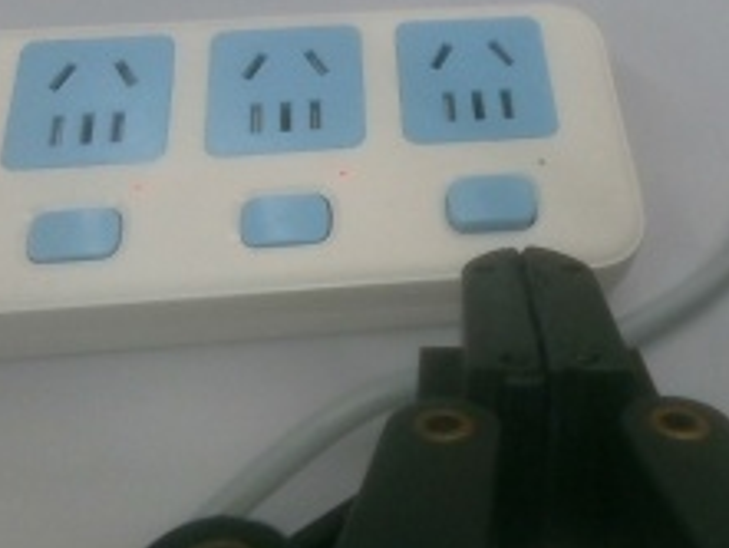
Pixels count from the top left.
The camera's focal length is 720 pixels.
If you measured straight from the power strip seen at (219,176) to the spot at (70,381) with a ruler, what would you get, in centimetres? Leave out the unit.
6
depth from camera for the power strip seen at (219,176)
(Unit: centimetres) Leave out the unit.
15
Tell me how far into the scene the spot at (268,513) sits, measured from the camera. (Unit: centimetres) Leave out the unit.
16
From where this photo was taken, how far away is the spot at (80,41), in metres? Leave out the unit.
0.17
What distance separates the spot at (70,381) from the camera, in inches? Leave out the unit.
7
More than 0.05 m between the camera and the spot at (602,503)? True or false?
true
